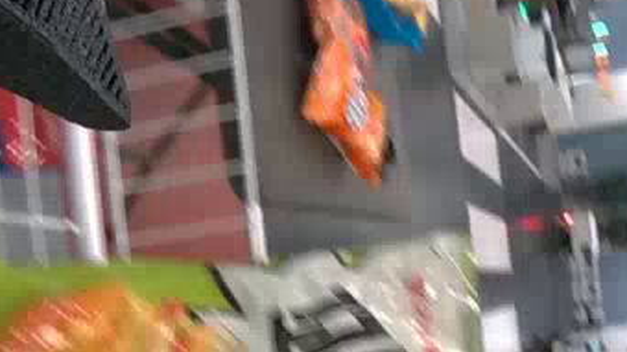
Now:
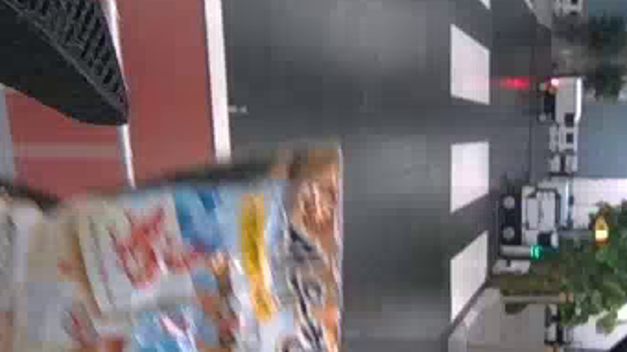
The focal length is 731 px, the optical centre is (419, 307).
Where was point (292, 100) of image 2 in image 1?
hidden
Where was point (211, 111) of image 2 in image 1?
hidden
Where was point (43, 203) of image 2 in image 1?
out of view
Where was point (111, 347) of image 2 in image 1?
out of view
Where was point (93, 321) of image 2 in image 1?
out of view
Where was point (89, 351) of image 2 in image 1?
out of view
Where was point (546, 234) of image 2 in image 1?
out of view
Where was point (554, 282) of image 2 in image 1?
out of view
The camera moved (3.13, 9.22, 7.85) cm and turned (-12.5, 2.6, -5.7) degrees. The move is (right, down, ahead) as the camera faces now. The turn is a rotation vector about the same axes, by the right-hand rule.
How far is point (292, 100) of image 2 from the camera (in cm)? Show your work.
Same point in image 1: hidden, so can't triangulate
Depth by eye ≈ 305.4 cm
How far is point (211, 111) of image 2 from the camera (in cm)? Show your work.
Same point in image 1: hidden, so can't triangulate
Depth by eye ≈ 249.4 cm
